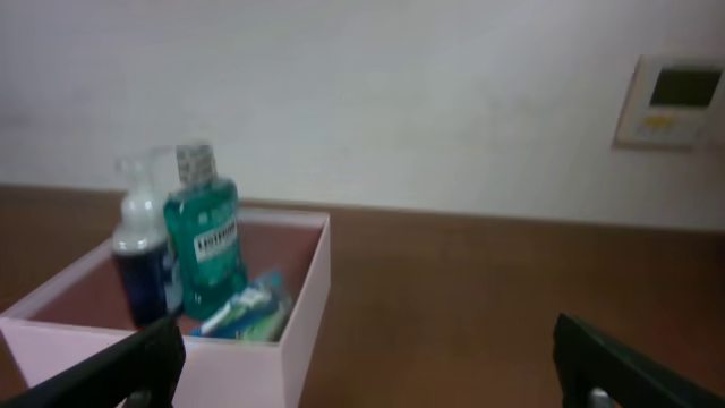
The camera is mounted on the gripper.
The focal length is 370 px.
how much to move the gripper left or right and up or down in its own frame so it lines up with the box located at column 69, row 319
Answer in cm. 23.5 left and 13.7 down
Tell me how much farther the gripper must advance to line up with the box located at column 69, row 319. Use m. 0.155
